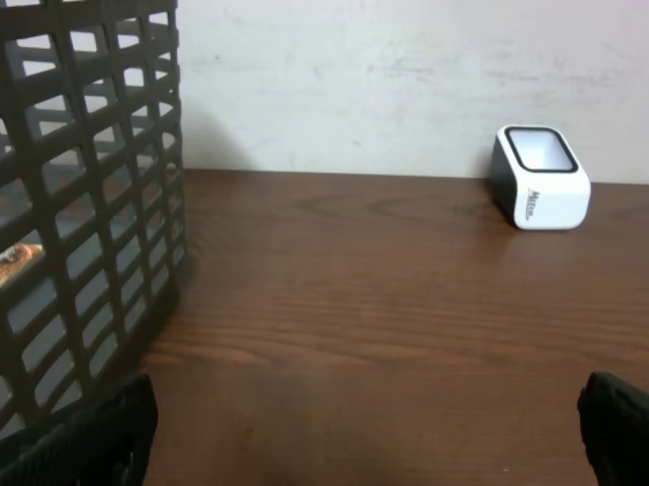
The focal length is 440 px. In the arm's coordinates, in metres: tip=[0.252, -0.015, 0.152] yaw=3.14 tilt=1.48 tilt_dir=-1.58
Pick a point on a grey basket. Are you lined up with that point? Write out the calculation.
Grey basket: pixel (56, 177)
Going straight down, the gripper lands: below the image
Offset right in the image ≈ -0.131 m
Offset up in the image ≈ 0.110 m
Image right, in the arm's axes = (cos(yaw), sin(yaw)) = (cos(3.14), sin(3.14)) = (-1.000, 0.002)
Image up, in the arm's axes = (-sin(yaw), cos(yaw)) = (-0.002, -1.000)
Move = offset right × image right + offset up × image up = -0.131 × (-1.000, 0.002) + 0.110 × (-0.002, -1.000) = (0.131, -0.110) m
Target = tip + move = (0.252, -0.015) + (0.131, -0.110) = (0.383, -0.125) m
Length of the move = √(0.131² + (-0.110)²) = 0.171 m
Lined up (within 0.02 m)? 0.171 ≥ 0.02, so no
